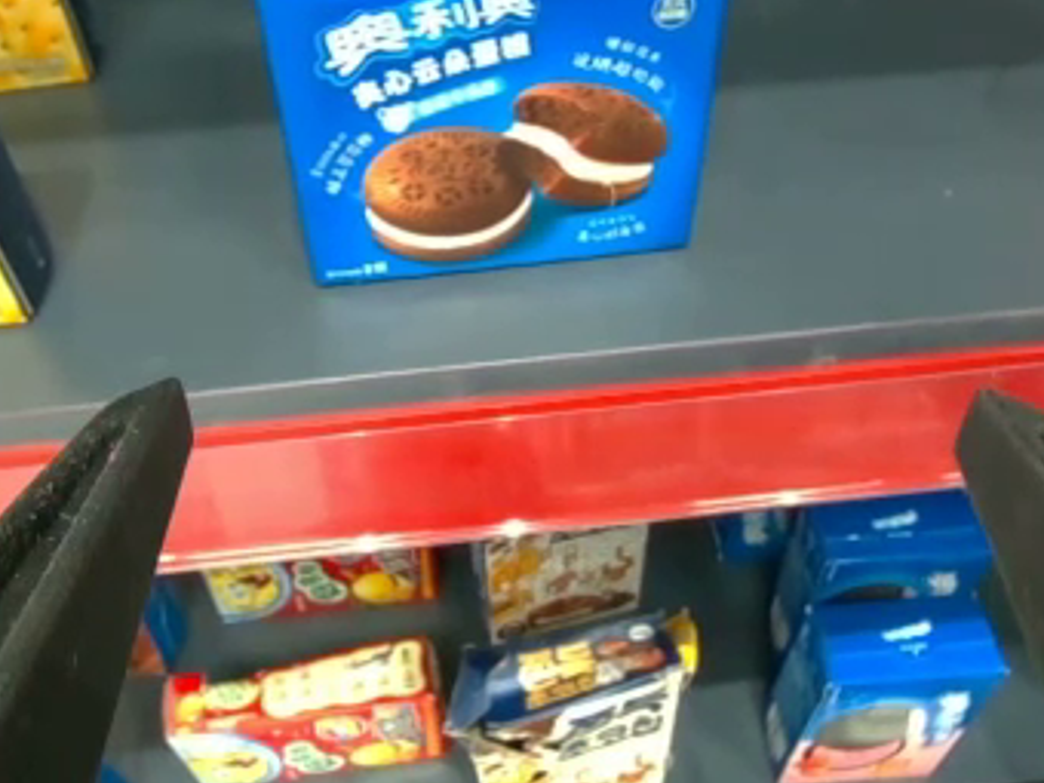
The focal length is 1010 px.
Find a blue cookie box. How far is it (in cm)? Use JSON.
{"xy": [437, 13], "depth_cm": 22.8}
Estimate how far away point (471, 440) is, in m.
0.264
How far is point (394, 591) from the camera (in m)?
0.668
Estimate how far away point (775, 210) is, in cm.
30.2
